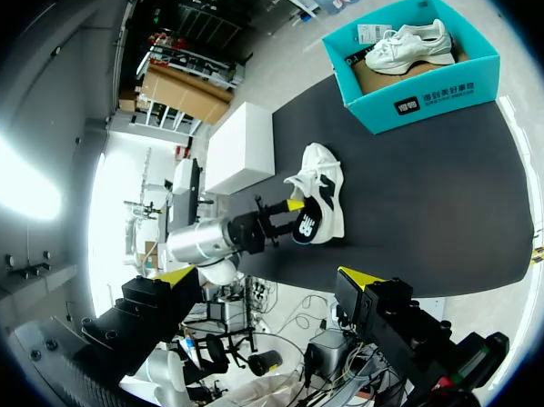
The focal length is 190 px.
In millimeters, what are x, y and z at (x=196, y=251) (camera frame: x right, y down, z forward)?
(-192, 122, 457)

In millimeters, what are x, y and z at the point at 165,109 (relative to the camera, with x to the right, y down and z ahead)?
(-2569, -2273, 3721)

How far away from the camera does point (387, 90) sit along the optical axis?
0.877 ft

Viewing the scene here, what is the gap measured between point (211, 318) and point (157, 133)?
180.32 inches

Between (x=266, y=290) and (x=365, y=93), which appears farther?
(x=266, y=290)

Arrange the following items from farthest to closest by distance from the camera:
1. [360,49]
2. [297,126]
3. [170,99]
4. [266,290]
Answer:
[170,99] → [266,290] → [297,126] → [360,49]

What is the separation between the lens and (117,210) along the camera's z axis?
3.407m

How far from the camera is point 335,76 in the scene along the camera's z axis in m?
0.542

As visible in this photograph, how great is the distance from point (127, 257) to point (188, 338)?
1.009 m

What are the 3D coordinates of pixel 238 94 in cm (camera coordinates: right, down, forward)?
(-59.4, -198.0, 304.2)

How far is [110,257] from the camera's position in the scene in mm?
3079

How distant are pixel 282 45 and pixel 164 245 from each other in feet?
13.579

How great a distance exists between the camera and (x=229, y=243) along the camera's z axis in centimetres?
45.7

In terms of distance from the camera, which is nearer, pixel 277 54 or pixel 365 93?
pixel 365 93

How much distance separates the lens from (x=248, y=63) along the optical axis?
2939 millimetres

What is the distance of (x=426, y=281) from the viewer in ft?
0.972

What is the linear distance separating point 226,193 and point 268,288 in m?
1.276

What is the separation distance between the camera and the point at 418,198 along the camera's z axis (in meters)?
0.341

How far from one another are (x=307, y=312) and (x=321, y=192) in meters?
1.349

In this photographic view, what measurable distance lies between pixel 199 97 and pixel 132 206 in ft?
8.256

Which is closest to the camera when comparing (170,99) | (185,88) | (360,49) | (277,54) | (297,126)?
(360,49)

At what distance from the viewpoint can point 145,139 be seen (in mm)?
4024

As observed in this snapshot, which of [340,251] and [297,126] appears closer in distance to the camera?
[340,251]
